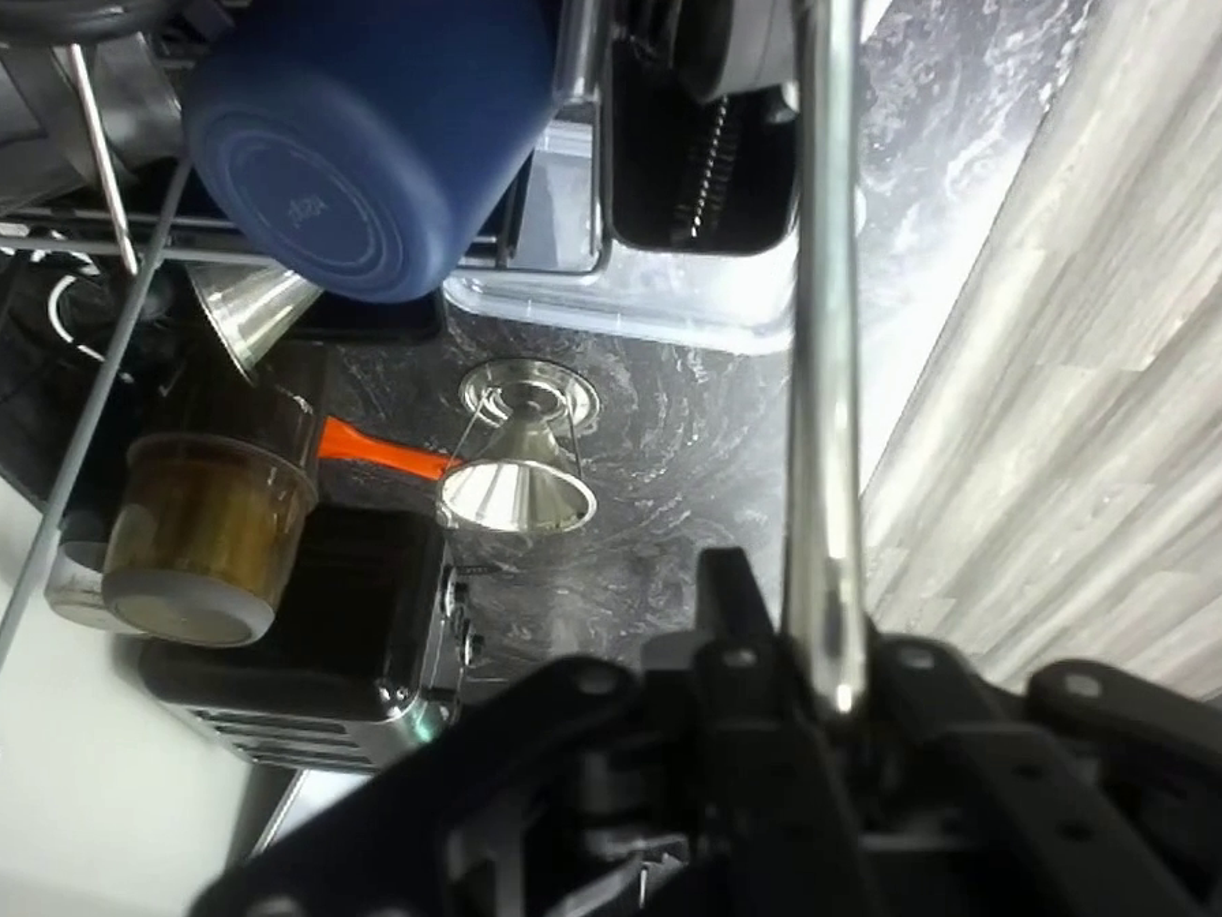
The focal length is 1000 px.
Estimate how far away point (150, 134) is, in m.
0.319
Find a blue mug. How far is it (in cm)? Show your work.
Pixel: (364, 152)
Edges: (190, 151), (529, 151)
Size in pixels = 529 - 190 = 339 px
Real size ≈ 9.8 cm
Depth = focal length × real size / size in pixels = 1000 × 9.8 / 339 = 28.9 cm
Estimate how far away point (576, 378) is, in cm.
69.5
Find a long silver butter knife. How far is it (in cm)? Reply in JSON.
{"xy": [828, 343], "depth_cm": 14.5}
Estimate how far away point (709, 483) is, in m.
0.813
